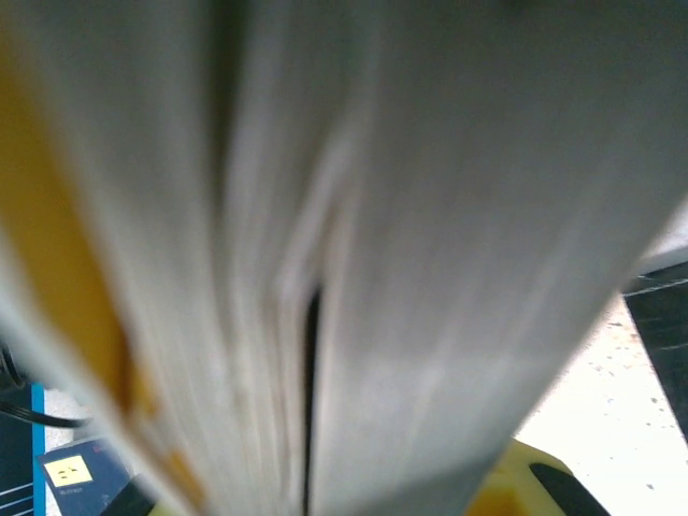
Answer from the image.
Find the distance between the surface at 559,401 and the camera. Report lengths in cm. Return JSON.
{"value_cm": 22.0}
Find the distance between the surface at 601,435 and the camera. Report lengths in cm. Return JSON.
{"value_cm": 20.8}
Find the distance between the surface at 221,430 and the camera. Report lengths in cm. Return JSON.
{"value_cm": 6.1}
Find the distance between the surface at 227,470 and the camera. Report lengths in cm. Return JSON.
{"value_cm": 6.1}
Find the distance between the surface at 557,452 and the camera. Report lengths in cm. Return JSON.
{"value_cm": 21.9}
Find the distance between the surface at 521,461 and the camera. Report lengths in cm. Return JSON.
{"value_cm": 6.3}
